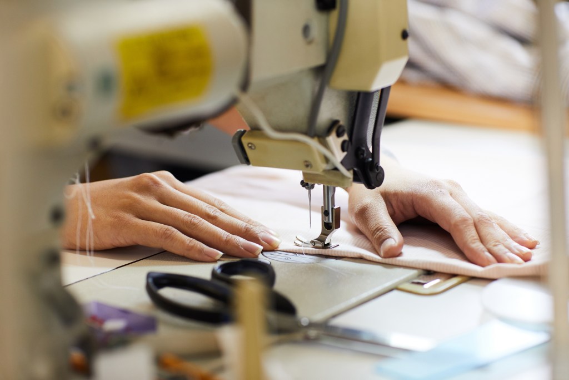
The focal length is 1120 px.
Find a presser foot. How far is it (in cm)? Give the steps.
Position in the image: (324, 234)
Edges: (304, 247), (339, 216)
Size in pixels = √((339 - 304)² + (247 - 216)²) = 47 px
Actual size ≈ 3.7 cm
Depth = focal length × actual size / size in pixels = 1120 × 3.7 / 47 = 88.2 cm
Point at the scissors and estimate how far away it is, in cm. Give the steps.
Position in the image: (276, 309)
Edges: (146, 277), (430, 348)
Size in pixels = √((430 - 146)² + (348 - 277)²) = 293 px
Actual size ≈ 19.6 cm
Depth = focal length × actual size / size in pixels = 1120 × 19.6 / 293 = 74.9 cm
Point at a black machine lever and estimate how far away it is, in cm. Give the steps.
Position in the image: (360, 140)
Edges: (365, 187), (372, 92)
Size in pixels = √((372 - 365)² + (187 - 92)²) = 95 px
Actual size ≈ 7.1 cm
Depth = focal length × actual size / size in pixels = 1120 × 7.1 / 95 = 83.7 cm
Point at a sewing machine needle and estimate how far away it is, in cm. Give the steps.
Position in the image: (309, 209)
Edges: (309, 188), (310, 228)
Size in pixels = √((310 - 309)² + (228 - 188)²) = 40 px
Actual size ≈ 3.3 cm
Depth = focal length × actual size / size in pixels = 1120 × 3.3 / 40 = 92.4 cm
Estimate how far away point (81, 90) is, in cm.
60.5
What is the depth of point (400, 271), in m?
0.847
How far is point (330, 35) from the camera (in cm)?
79.7
